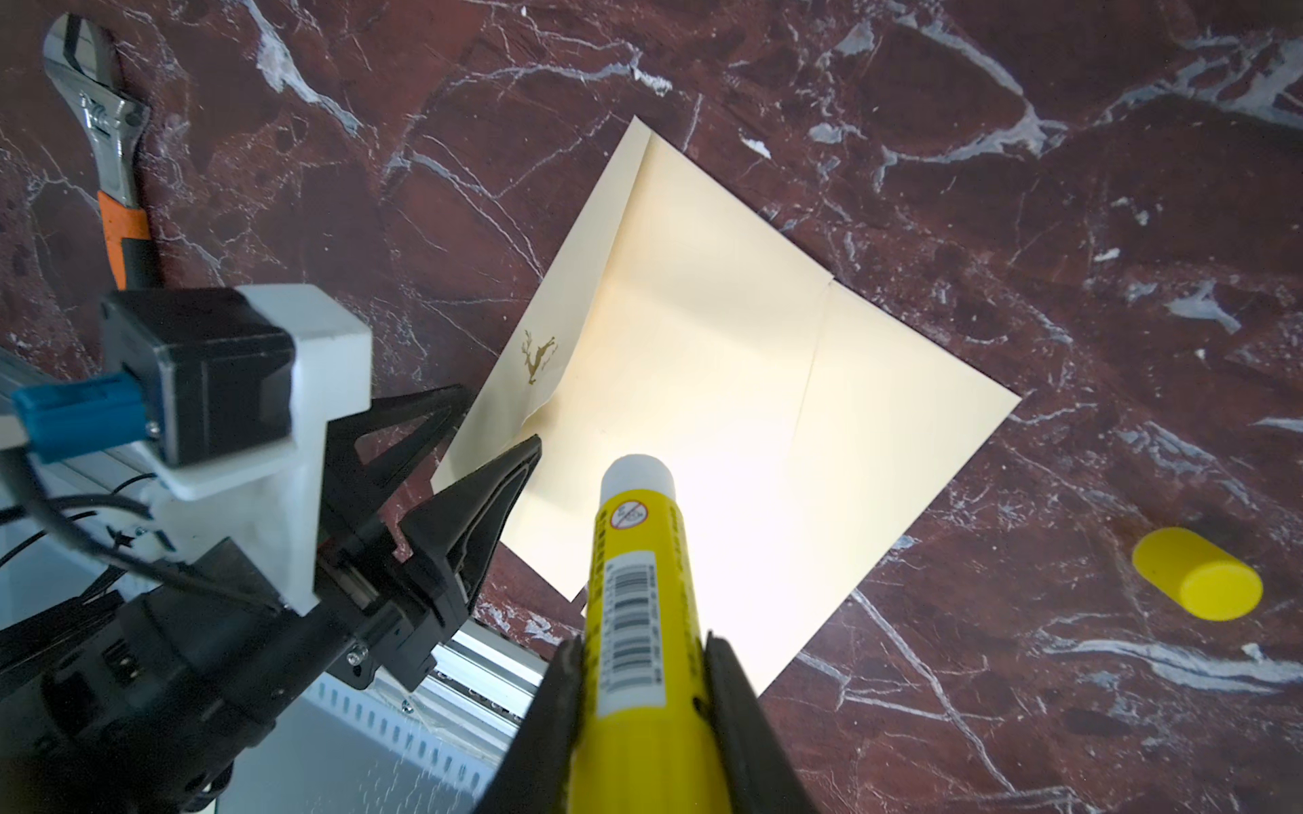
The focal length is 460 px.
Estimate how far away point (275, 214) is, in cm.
25.8
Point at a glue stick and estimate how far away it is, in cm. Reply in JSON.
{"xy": [638, 564], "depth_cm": 9.1}
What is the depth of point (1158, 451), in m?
0.192
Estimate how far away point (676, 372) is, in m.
0.229
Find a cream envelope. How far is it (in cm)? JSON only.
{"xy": [740, 366], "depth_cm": 22.1}
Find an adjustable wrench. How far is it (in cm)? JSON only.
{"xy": [113, 154], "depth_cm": 26.3}
